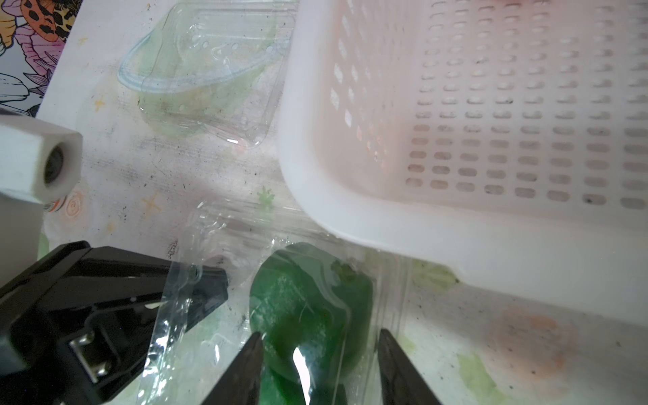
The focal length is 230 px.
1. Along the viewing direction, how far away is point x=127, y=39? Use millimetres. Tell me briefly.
The range from the camera to point x=127, y=39 is 305 millimetres.
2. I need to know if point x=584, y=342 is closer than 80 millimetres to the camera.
nope
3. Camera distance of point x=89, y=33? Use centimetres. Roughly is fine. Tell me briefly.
Point x=89, y=33 has a depth from the camera of 34 centimetres.
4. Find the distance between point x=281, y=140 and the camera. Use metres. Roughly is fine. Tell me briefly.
The distance from the camera to point x=281, y=140 is 0.08 metres.
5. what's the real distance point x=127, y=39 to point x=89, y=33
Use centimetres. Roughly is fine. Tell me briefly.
Between point x=127, y=39 and point x=89, y=33, the distance is 10 centimetres.
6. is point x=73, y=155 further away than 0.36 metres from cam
nope
